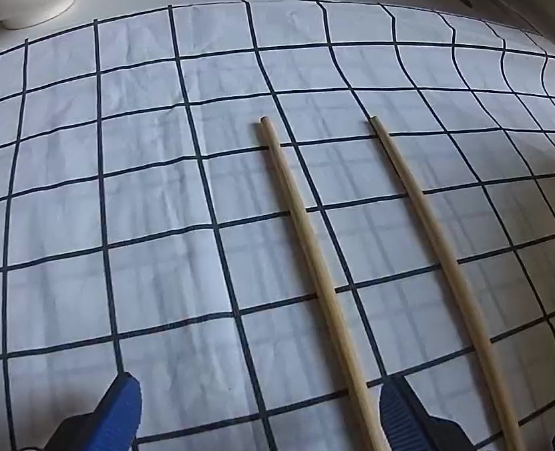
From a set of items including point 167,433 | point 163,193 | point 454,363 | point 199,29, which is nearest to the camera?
point 167,433

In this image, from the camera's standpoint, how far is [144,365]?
134 millimetres

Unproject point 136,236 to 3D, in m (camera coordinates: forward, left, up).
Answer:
(0.162, 0.058, -0.004)

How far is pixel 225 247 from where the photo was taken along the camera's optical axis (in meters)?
0.164

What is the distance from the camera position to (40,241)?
15.6 cm

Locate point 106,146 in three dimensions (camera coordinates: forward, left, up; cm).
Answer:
(18.7, 8.3, 4.0)

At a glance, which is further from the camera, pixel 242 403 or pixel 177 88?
pixel 177 88

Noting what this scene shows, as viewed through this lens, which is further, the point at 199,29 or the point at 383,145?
the point at 199,29

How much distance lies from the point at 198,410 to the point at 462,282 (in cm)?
12.2

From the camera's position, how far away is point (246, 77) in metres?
0.223

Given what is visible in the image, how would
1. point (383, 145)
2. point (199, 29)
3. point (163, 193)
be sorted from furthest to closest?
point (199, 29)
point (383, 145)
point (163, 193)

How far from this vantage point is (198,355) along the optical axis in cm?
13.9

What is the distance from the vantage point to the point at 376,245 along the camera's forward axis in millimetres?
174

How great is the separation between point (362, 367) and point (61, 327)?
0.115 meters

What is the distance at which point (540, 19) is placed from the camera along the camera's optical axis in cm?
32.0

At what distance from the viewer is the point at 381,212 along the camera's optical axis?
0.603 feet

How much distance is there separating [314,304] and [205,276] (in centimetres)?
4.4

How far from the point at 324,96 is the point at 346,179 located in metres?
0.060

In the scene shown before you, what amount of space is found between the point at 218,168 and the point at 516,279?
5.98 inches

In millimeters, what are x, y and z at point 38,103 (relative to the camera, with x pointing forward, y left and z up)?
(199, 134, 73)

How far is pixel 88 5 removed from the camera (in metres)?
0.278

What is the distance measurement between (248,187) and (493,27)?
0.250m

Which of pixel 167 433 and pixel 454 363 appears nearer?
pixel 167 433
